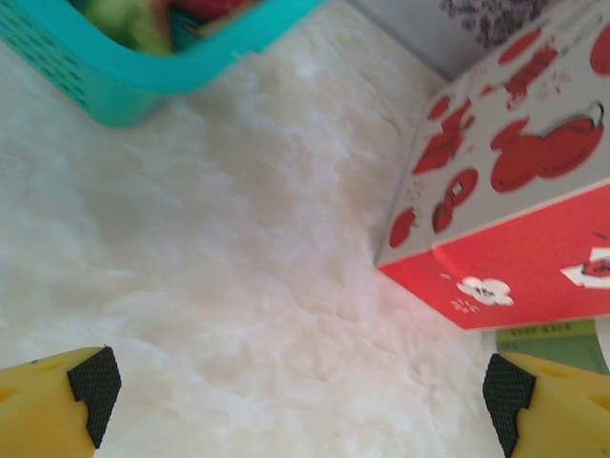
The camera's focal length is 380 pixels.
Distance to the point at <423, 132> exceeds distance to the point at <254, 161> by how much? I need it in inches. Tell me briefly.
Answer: By about 3.8 inches.
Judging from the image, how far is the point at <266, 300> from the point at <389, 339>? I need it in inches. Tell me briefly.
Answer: Close to 4.1 inches.
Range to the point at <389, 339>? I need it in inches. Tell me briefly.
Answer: Depth: 11.1 inches.
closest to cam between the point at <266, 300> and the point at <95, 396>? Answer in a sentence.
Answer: Pretty sure it's the point at <95, 396>.
